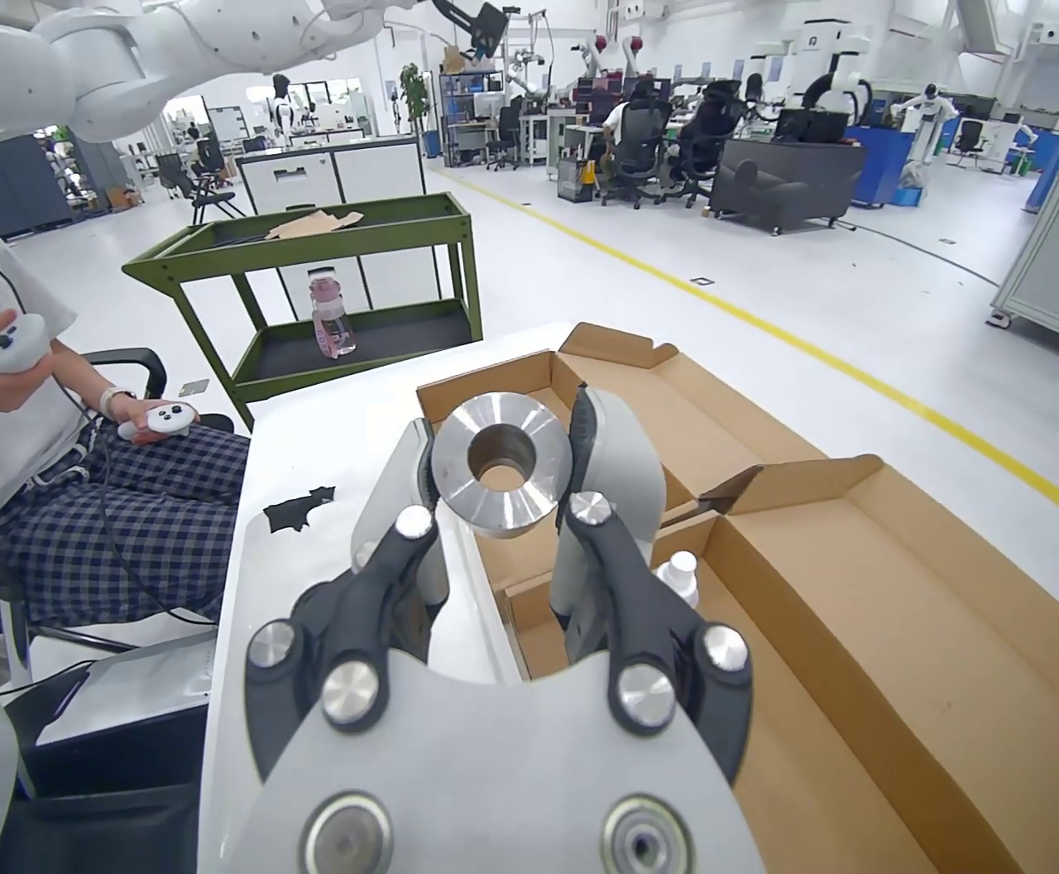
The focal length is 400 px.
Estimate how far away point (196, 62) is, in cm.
42.5
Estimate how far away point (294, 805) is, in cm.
4.5
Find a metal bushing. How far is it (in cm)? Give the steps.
Pixel: (509, 429)
Opposite edges: (452, 411), (551, 510)
Size in pixels = √((551 − 452)² + (510 − 411)²) = 140 px
Physical size ≈ 3.9 cm
Depth = focal length × physical size / size in pixels = 400 × 3.9 / 140 = 11.1 cm
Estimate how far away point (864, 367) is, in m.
1.615
